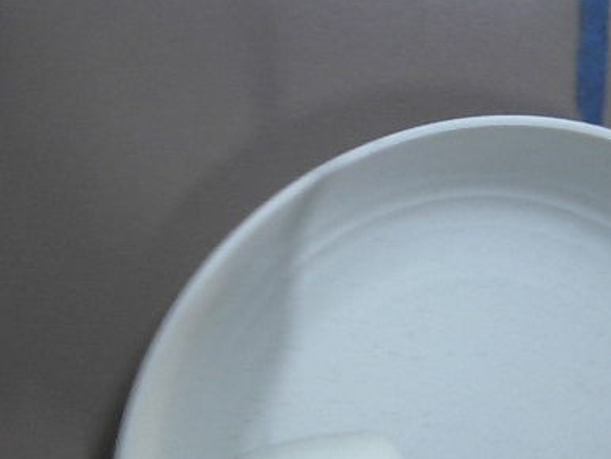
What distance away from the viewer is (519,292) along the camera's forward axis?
22.5 cm

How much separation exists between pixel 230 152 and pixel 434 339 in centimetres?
8.3

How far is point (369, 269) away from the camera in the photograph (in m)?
0.218

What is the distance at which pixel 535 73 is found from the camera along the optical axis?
22.9 cm

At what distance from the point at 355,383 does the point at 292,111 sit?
0.083m

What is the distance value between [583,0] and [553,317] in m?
0.098

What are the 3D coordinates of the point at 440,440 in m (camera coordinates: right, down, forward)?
(0.040, 0.063, 0.221)

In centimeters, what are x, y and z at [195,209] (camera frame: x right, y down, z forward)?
(-3.3, -0.6, 21.7)

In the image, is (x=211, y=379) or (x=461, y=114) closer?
(x=211, y=379)

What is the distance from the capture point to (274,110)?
0.220 meters

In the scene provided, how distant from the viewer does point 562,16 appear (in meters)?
0.230

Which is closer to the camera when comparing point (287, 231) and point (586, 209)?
point (287, 231)

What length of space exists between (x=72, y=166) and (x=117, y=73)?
0.101ft

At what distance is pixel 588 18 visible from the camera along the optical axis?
23.0 centimetres

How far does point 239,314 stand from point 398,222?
5.4cm

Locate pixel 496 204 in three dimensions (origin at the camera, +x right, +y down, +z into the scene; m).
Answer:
(0.057, -0.007, 0.221)

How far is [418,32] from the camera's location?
0.225m

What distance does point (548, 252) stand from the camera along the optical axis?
22.6 centimetres

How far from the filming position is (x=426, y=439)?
0.220 meters

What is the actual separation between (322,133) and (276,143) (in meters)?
0.014
